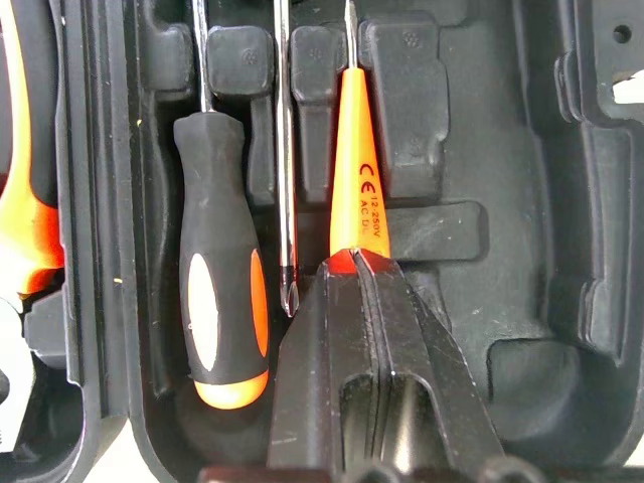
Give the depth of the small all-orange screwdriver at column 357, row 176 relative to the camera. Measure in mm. 107 mm
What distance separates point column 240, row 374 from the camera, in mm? 106 mm
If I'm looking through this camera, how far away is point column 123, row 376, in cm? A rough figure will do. 10 cm
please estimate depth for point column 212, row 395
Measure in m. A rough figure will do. 0.11 m
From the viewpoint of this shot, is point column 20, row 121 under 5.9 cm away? No
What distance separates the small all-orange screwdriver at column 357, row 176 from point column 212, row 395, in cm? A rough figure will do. 7 cm
